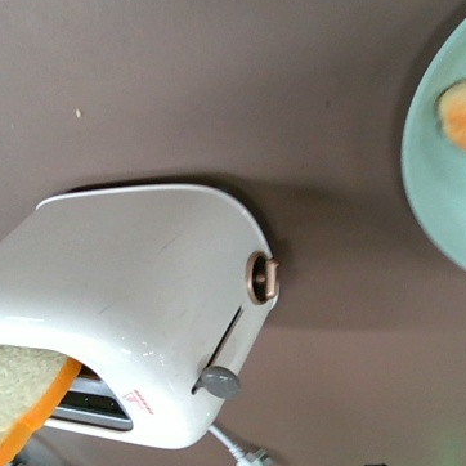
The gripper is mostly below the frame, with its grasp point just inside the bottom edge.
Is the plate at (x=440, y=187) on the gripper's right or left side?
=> right
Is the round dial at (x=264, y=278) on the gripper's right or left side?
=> right
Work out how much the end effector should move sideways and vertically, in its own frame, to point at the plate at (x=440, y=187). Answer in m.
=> right by 0.125 m, up by 0.098 m
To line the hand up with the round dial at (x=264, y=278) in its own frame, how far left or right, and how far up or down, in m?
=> right by 0.017 m, up by 0.036 m
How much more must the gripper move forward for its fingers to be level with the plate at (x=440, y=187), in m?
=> 0.165 m
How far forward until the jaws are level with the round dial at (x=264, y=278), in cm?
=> 21.3 cm
